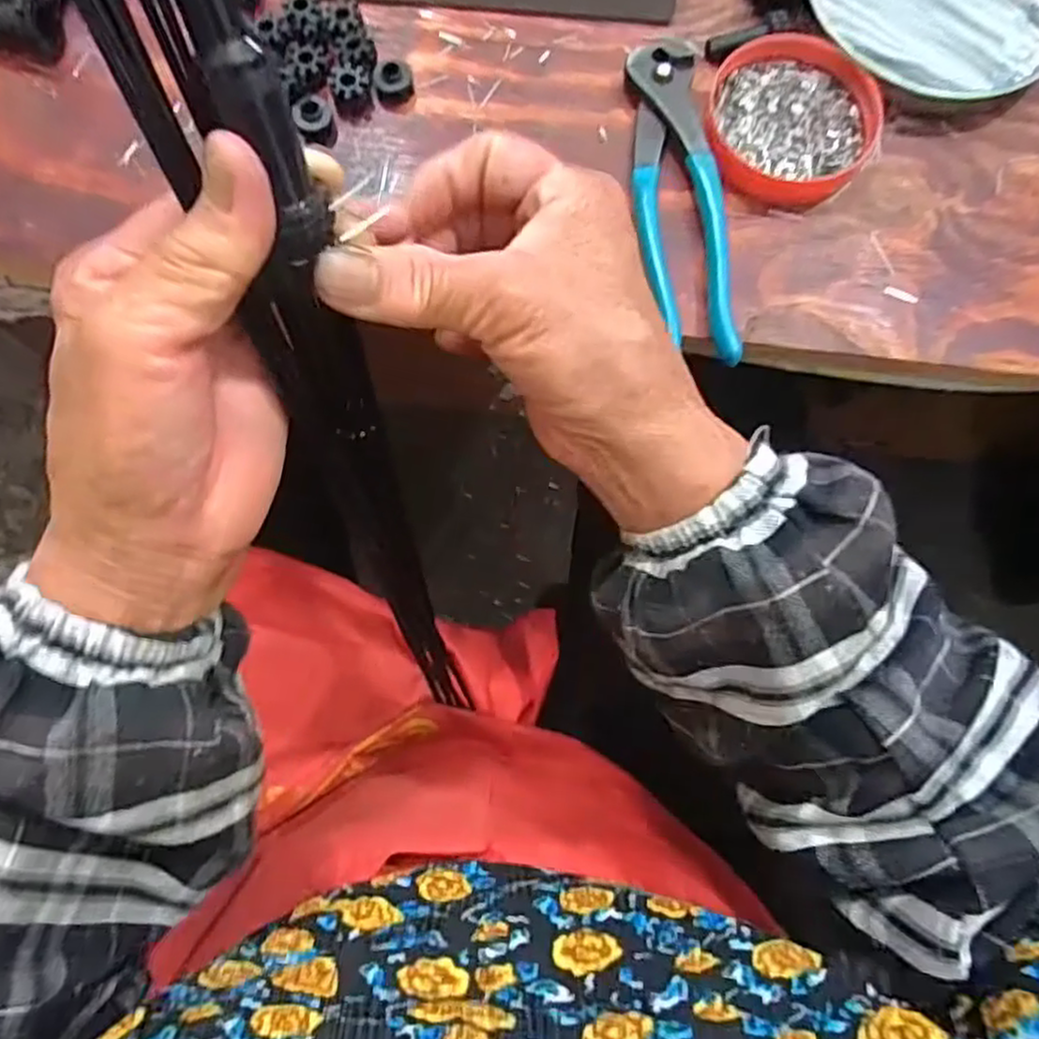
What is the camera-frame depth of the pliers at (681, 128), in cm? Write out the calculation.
Opposite edges: (680, 40), (721, 360)
True size across the line of sight ~ 15.1 cm
Size in pixels = sqrt((721 - 680)**2 + (360 - 40)**2) = 323 px
Focal length ~ 720 px
Distance from the camera = focal length * true size / size in pixels = 720 * 15.1 / 323 = 33.7 cm
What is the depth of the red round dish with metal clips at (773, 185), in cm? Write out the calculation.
Opposite edges: (704, 123), (883, 123)
True size across the line of sight ~ 8.5 cm
Size in pixels = 883 - 704 = 179 px
Distance from the camera = focal length * true size / size in pixels = 720 * 8.5 / 179 = 34.2 cm
